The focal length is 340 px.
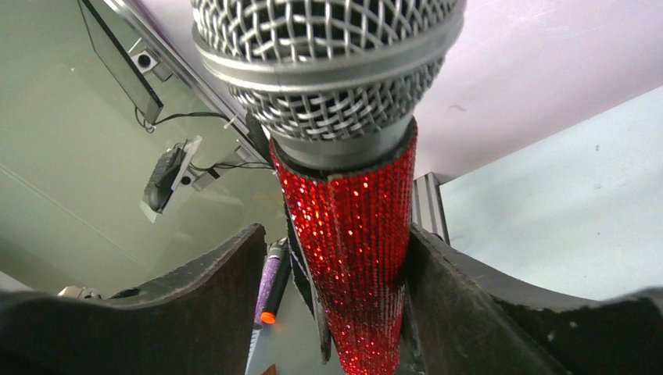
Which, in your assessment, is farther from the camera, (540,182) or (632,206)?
(540,182)

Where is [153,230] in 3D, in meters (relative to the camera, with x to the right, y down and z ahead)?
(-0.684, 0.156, 1.267)

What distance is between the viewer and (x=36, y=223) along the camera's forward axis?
4.008 feet

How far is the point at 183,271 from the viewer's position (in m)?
0.091

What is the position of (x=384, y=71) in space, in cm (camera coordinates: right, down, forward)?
(0.9, -2.2, 6.3)

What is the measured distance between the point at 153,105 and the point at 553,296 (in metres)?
0.674

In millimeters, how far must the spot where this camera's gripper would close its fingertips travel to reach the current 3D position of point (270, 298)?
673

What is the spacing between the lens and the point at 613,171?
1.658 feet

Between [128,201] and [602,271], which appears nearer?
[602,271]

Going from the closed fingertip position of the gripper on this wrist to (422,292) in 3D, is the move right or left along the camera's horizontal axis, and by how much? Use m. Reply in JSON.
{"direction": "right", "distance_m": 0.030}

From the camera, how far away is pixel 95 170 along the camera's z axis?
3.592 feet

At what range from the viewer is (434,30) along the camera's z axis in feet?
0.206

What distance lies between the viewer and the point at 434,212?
0.688 m

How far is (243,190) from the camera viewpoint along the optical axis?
1.156 metres

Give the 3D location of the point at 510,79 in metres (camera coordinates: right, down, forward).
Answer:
(0.343, -0.214, 0.651)

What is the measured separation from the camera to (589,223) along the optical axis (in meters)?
0.473

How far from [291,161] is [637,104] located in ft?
2.378

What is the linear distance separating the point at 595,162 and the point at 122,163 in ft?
3.992

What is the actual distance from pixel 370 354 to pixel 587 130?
2.084ft

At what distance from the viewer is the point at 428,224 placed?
2.211 ft

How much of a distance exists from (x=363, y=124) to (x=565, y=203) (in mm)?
568

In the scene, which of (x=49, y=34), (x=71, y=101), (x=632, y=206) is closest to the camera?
(x=632, y=206)

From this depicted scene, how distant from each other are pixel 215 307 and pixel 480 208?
0.617 metres

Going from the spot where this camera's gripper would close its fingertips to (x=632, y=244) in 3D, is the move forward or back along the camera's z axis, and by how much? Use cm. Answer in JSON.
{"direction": "forward", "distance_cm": 26.9}

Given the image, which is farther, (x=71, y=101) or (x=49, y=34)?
(x=71, y=101)

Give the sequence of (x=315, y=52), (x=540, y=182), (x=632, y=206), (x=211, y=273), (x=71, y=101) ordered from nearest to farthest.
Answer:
1. (x=315, y=52)
2. (x=211, y=273)
3. (x=632, y=206)
4. (x=540, y=182)
5. (x=71, y=101)

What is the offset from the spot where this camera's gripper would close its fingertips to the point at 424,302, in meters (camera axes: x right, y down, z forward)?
(0.030, 0.021, -0.038)
